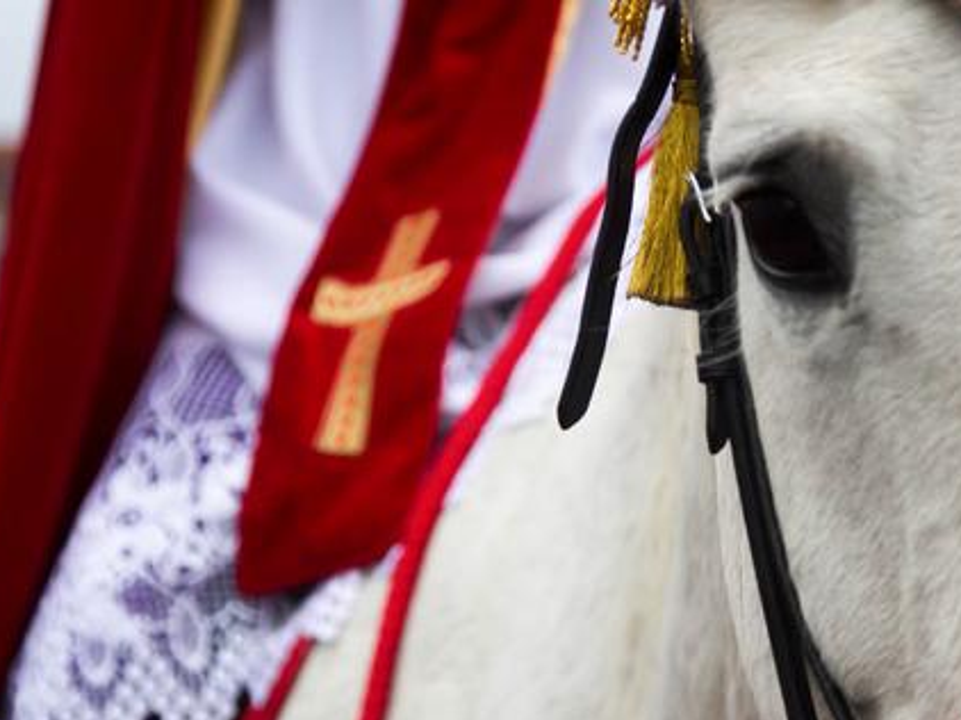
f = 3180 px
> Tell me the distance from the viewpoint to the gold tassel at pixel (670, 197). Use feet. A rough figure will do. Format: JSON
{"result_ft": 4}
